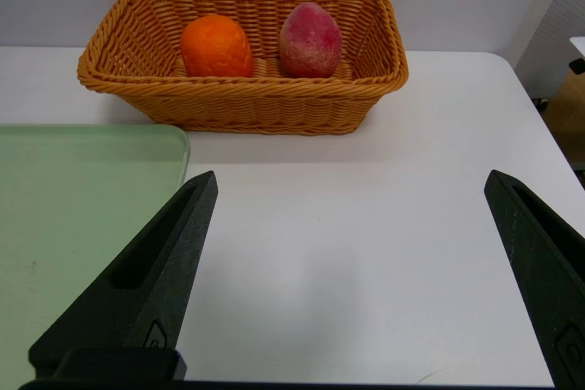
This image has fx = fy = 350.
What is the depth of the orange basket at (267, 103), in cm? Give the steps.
True size ≈ 29.1 cm
Opposite edges: (78, 67), (407, 67)
Size in the image = 407 − 78 = 329 px
Depth = focal length × true size / size in the image = 350 × 29.1 / 329 = 31.0 cm
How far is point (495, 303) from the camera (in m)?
0.28
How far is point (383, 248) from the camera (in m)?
0.31
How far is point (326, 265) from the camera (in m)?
0.30
